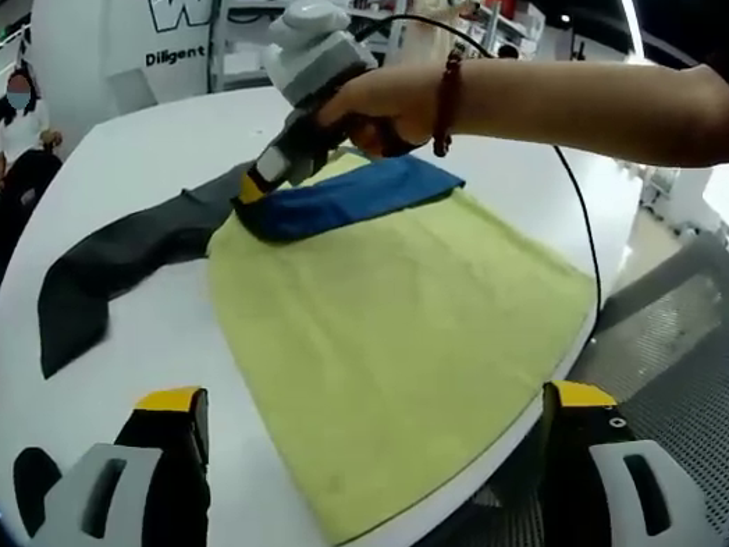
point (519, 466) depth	5.6in
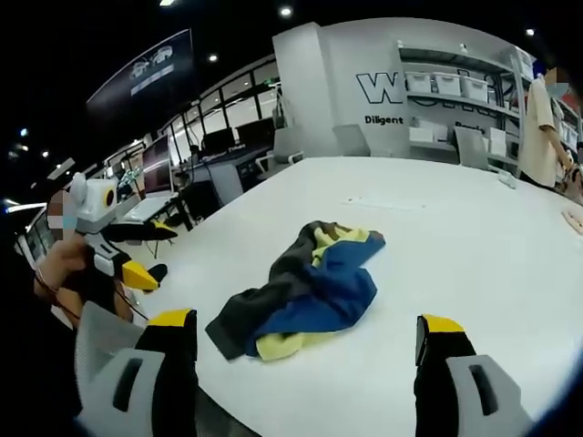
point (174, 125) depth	172.4in
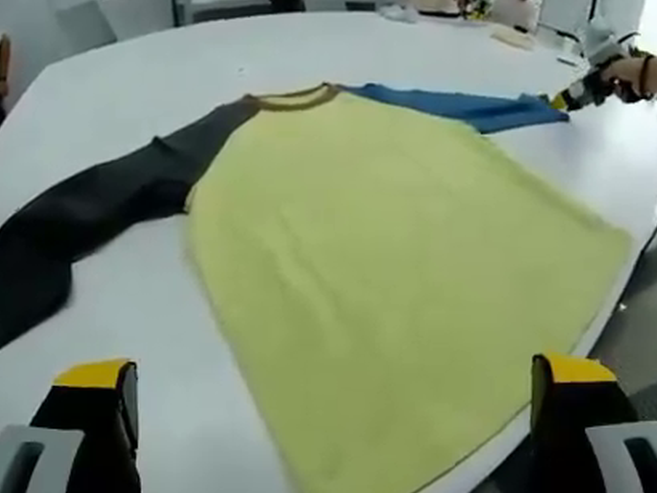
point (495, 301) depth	8.5in
